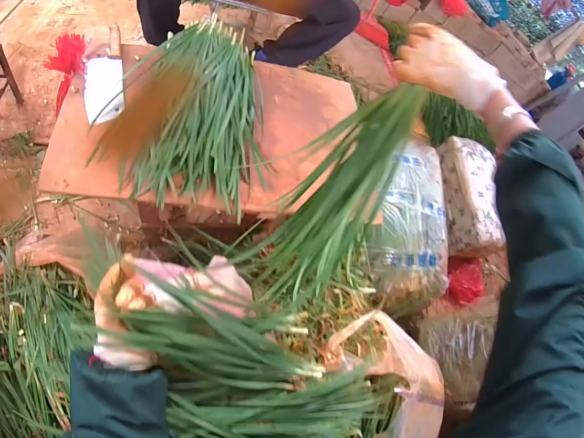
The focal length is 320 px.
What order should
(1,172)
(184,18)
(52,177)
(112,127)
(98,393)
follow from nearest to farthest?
(98,393) → (52,177) → (112,127) → (1,172) → (184,18)

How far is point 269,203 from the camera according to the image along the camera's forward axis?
58.4 centimetres

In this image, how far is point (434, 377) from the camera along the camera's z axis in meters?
0.658

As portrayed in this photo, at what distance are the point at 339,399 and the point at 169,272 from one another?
1.061 ft

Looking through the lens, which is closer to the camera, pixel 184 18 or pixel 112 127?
pixel 112 127

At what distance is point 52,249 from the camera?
618 mm

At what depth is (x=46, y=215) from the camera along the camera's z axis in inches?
29.03

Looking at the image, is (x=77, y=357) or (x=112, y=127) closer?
(x=77, y=357)

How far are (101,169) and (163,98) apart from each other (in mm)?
179

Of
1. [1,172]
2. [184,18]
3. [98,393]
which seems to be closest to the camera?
[98,393]

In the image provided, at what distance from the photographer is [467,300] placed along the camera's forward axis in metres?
1.233

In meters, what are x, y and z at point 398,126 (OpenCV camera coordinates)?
(0.141, -0.115, 0.387)

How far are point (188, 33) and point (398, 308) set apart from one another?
940 millimetres

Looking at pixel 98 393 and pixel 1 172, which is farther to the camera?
pixel 1 172

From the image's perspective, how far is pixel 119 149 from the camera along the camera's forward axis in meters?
0.502

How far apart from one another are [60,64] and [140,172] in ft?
0.995

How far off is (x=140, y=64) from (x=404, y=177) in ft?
2.747

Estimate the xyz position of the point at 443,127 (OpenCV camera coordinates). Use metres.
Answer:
(0.807, -0.453, 1.497)

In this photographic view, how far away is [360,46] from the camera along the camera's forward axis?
61.70 inches

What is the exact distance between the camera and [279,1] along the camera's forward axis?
0.870 meters

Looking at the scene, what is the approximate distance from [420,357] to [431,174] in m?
0.681

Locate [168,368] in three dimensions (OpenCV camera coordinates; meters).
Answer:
(-0.141, 0.183, 0.339)

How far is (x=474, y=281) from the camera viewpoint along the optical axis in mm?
1259
